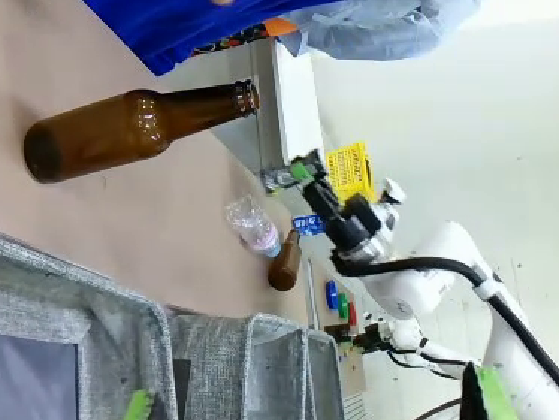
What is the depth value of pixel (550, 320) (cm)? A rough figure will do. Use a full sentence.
Pixel (550, 320) is at a depth of 330 centimetres.
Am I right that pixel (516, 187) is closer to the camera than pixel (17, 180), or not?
No
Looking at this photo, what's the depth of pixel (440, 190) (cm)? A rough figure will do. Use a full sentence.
Along the camera's viewing axis, pixel (440, 190) is 383 centimetres out.
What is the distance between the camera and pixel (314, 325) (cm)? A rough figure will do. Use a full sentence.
The estimated depth of pixel (314, 325) from the camera is 196 centimetres.
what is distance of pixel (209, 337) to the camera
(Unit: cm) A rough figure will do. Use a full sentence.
The distance between the lens and pixel (209, 337) is 49 centimetres.
